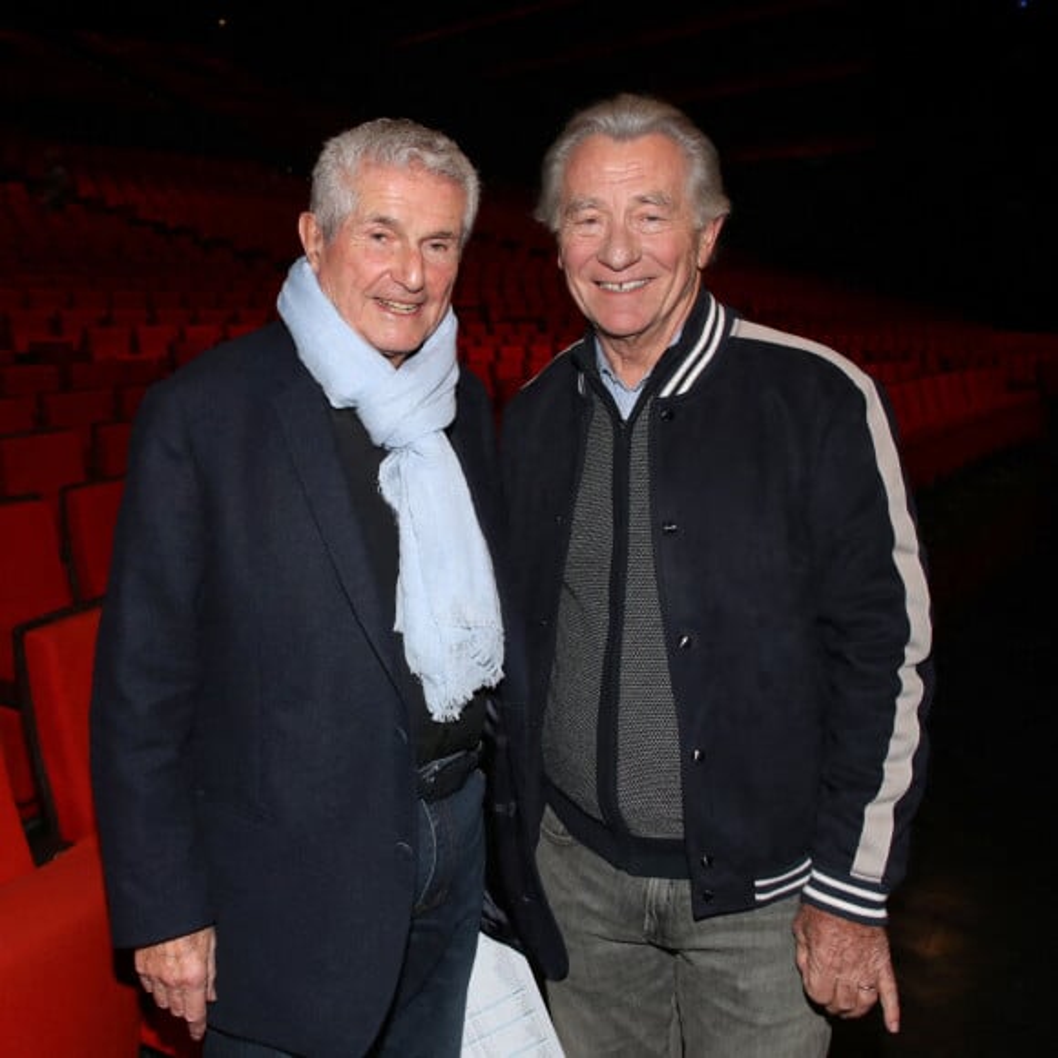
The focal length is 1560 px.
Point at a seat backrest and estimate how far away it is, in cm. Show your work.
Location: (61, 710)
Edges: (55, 613), (68, 841)
Span in pixels = sqrt((68 - 55)^2 + (841 - 613)^2) = 228 px
True span ≈ 28.3 cm
Depth = focal length * true span / span in pixels = 1560 * 28.3 / 228 = 193.6 cm
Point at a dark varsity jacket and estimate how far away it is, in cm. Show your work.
Location: (743, 619)
Edges: (705, 290), (776, 898)
Span in pixels = sqrt((776 - 705)^2 + (898 - 290)^2) = 612 px
True span ≈ 64.0 cm
Depth = focal length * true span / span in pixels = 1560 * 64.0 / 612 = 163.1 cm
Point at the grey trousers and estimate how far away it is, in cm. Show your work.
Location: (668, 967)
Edges: (544, 887), (829, 1044)
Span in pixels = sqrt((829 - 544)^2 + (1044 - 887)^2) = 325 px
True span ≈ 36.3 cm
Depth = focal length * true span / span in pixels = 1560 * 36.3 / 325 = 174.2 cm
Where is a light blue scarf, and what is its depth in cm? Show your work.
Location: (413, 491)
Edges: (303, 258), (478, 688)
Span in pixels = sqrt((478 - 303)^2 + (688 - 258)^2) = 464 px
True span ≈ 47.7 cm
Depth = focal length * true span / span in pixels = 1560 * 47.7 / 464 = 160.4 cm
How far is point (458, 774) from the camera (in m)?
1.670
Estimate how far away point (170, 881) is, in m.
1.494
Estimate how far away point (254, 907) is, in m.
1.552
